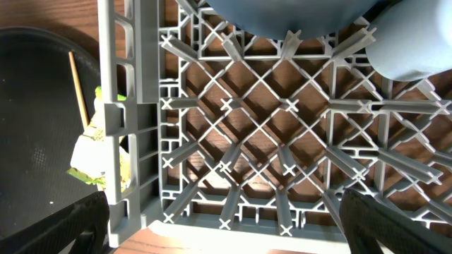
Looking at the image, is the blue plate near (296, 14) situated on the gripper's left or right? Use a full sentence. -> With the gripper as reference, the blue plate near (296, 14) sits to the right.
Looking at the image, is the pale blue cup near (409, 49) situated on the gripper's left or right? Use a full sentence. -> With the gripper as reference, the pale blue cup near (409, 49) sits to the right.
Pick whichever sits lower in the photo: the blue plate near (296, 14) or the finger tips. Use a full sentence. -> The finger tips are lower in the photo.
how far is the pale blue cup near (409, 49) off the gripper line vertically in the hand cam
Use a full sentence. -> The up/down move of the end effector in its own frame that lines it up with the pale blue cup near (409, 49) is 5.2 cm up.
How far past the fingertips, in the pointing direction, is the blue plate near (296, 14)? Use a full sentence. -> To be level with the blue plate near (296, 14), the gripper must still advance 12.9 cm.
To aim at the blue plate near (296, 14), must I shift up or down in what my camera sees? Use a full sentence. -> In my own camera frame, to point at the blue plate near (296, 14) I have to go up.
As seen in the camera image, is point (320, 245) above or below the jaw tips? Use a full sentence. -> Point (320, 245) appears below the jaw tips in the camera image.
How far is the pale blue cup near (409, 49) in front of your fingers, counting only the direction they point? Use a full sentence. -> The along-axis distance from the fingertips to the pale blue cup near (409, 49) works out to 11.6 cm.
